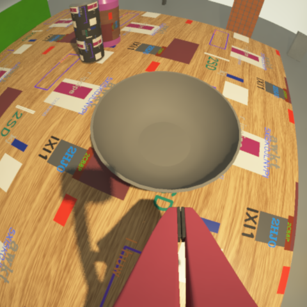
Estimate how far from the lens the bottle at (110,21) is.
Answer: 33.1cm or so.
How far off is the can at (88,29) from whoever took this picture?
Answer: 28.0cm or so.
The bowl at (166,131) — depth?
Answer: Maybe 26.3cm.
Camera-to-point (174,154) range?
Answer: 24.5cm.
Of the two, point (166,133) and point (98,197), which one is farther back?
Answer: Probably point (166,133).
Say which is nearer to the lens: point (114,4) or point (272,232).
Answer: Pretty sure it's point (272,232).
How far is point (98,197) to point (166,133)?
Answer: The distance is about 12.5cm.
